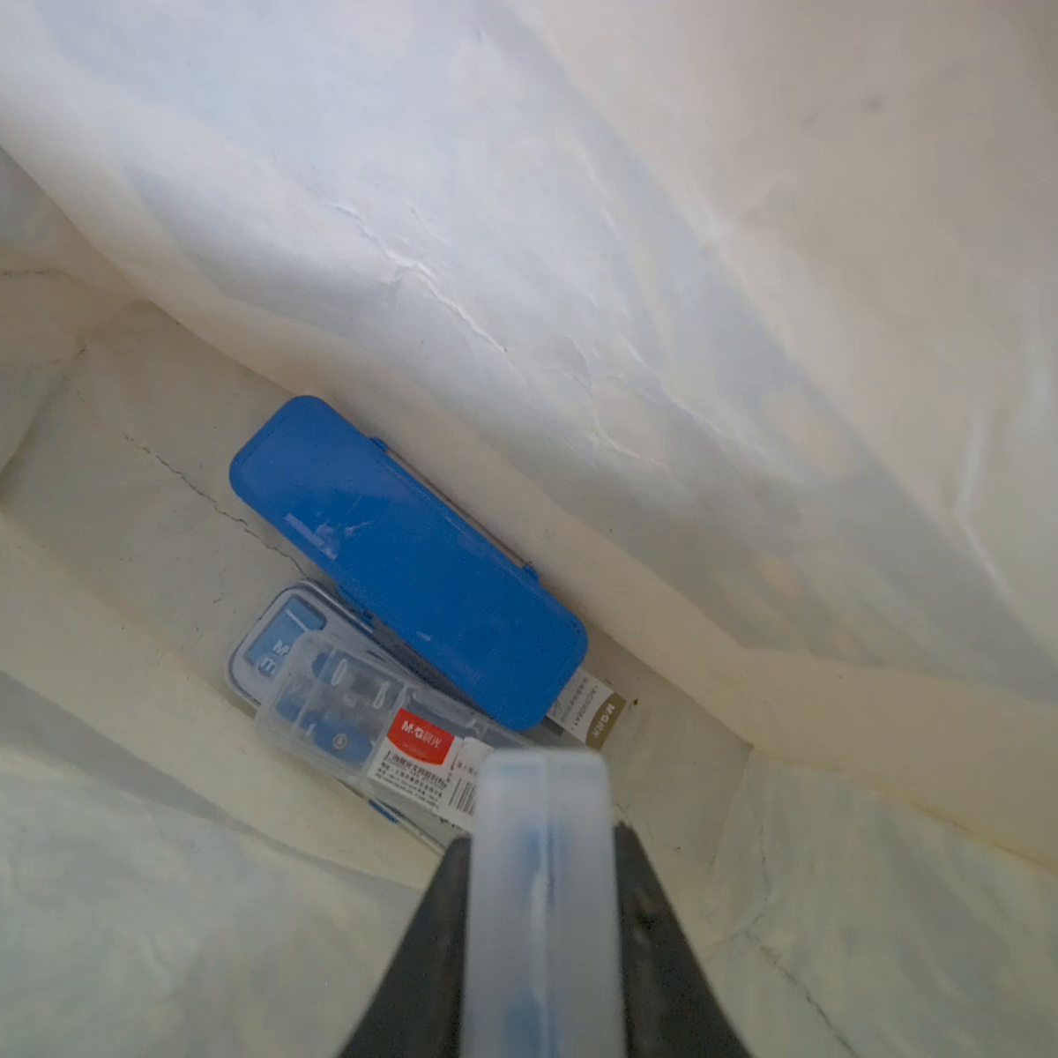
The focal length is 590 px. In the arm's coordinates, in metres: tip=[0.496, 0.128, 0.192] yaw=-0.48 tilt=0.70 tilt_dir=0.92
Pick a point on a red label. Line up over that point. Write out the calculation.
Red label: pixel (420, 738)
Going straight down, the gripper lands at: (544, 862)
Offset right in the picture ≈ -0.028 m
Offset up in the picture ≈ 0.004 m
Picture right, in the arm's axes = (cos(yaw), sin(yaw)) = (cos(-0.48), sin(-0.48)) = (0.887, -0.462)
Picture up, in the arm's axes = (-sin(yaw), cos(yaw)) = (0.462, 0.887)
Move = offset right · picture right + offset up · picture up = -0.028 · (0.887, -0.462) + 0.004 · (0.462, 0.887) = (-0.023, 0.016) m
Goal = tip + move = (0.496, 0.128) + (-0.023, 0.016) = (0.473, 0.144) m
Length of the move = √((-0.023)² + 0.016²) = 0.028 m
Lined up before moving (within 0.02 m)? 0.028 ≥ 0.02, so no
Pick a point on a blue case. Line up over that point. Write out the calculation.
Blue case: pixel (410, 568)
Going straight down, the gripper lands at: (544, 862)
Offset right in the picture ≈ -0.035 m
Offset up in the picture ≈ 0.065 m
Picture right, in the arm's axes = (cos(yaw), sin(yaw)) = (cos(-0.48), sin(-0.48)) = (0.887, -0.462)
Picture up, in the arm's axes = (-sin(yaw), cos(yaw)) = (0.462, 0.887)
Move = offset right · picture right + offset up · picture up = -0.035 · (0.887, -0.462) + 0.065 · (0.462, 0.887) = (-0.001, 0.074) m
Goal = tip + move = (0.496, 0.128) + (-0.001, 0.074) = (0.495, 0.202) m
Length of the move = √((-0.001)² + 0.074²) = 0.074 m
Lined up before moving (within 0.02 m)? 0.074 ≥ 0.02, so no
